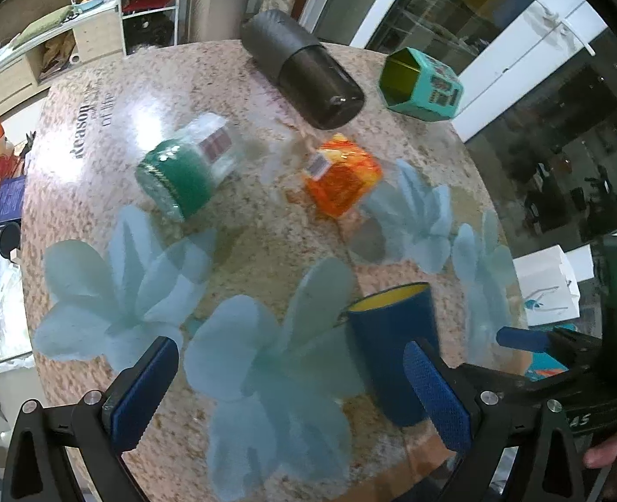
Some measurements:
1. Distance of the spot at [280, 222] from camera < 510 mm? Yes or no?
yes
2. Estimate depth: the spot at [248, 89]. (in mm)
279 mm
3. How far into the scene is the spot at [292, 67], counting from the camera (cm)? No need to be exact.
24 cm
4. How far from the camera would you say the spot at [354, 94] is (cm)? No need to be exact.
25 cm
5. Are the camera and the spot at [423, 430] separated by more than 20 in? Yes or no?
no
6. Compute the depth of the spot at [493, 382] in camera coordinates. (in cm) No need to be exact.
11 cm
